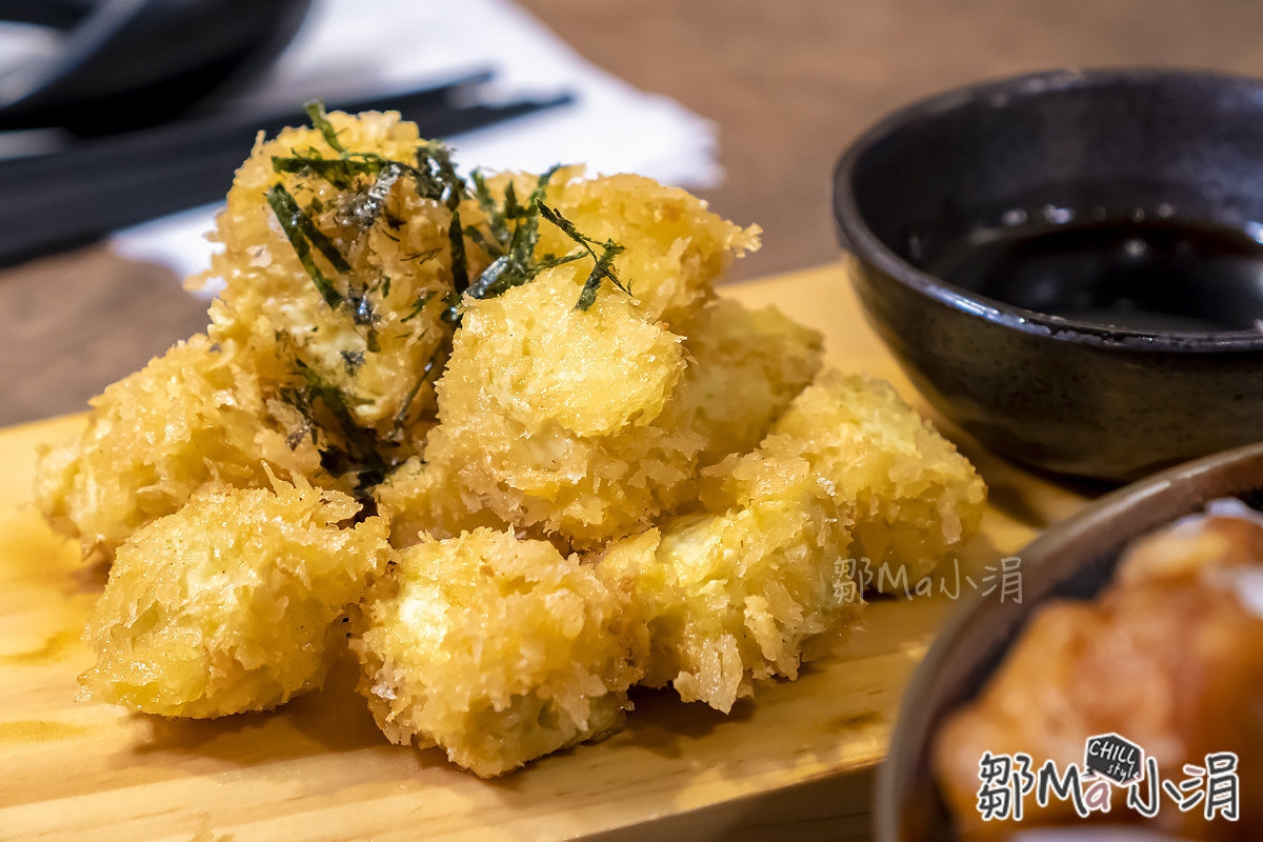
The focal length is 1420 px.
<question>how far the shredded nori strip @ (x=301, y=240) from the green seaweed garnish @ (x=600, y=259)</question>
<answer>0.046 m</answer>
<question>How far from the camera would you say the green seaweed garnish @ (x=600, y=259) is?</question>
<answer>0.204 m</answer>
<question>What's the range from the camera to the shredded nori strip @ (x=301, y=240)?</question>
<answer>0.212 m</answer>
